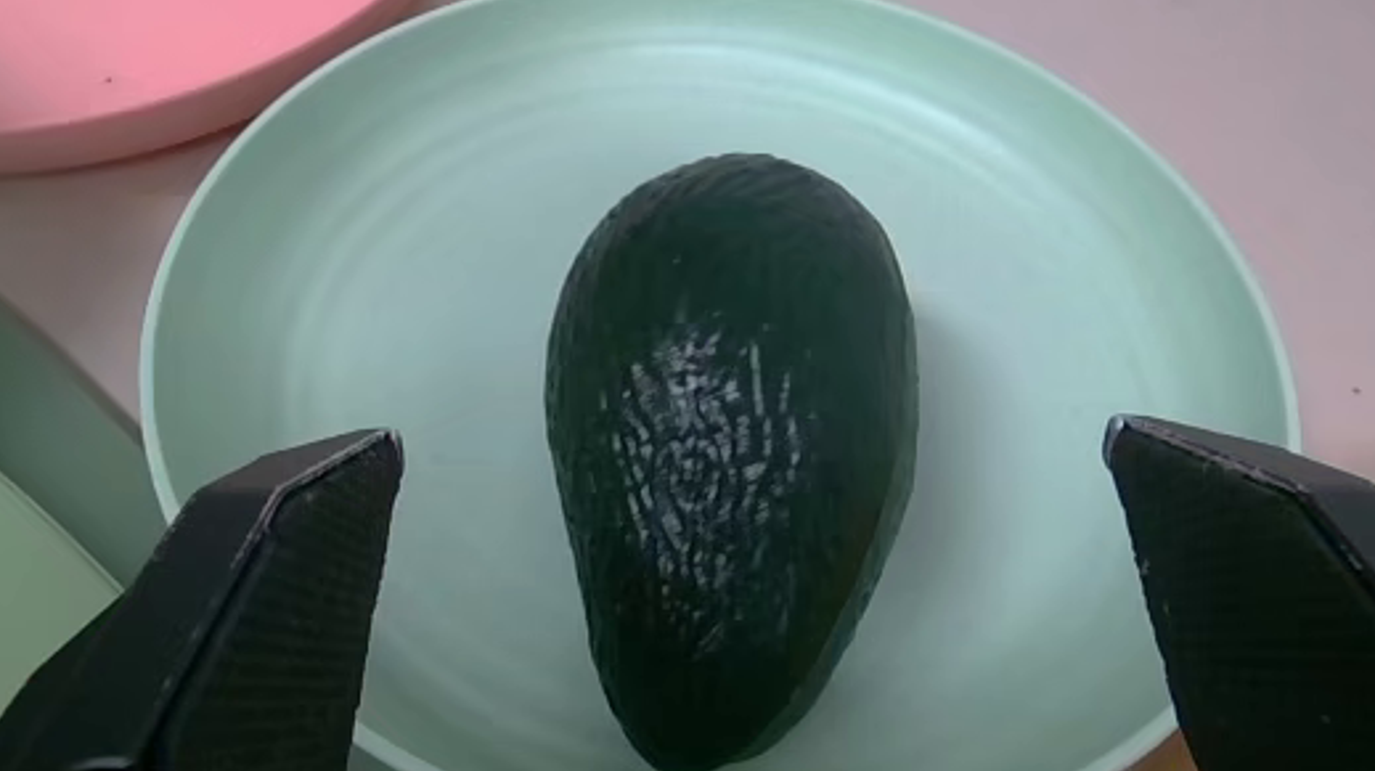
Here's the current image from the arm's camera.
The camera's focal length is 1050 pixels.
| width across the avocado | 5.1 cm |
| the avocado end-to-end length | 9.1 cm |
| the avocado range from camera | 13.8 cm |
